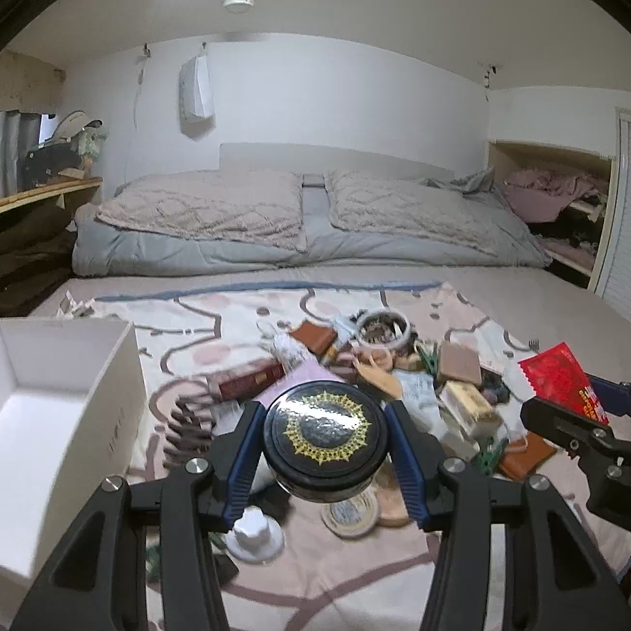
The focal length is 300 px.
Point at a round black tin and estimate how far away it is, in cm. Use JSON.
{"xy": [323, 427], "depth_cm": 10.6}
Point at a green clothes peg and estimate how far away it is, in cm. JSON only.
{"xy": [488, 459], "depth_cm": 27.4}
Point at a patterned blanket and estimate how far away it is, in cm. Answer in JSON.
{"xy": [209, 320], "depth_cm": 53.3}
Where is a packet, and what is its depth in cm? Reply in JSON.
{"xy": [557, 379], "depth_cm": 12.9}
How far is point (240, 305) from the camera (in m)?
0.575
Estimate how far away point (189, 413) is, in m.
0.282
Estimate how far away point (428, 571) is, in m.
0.180
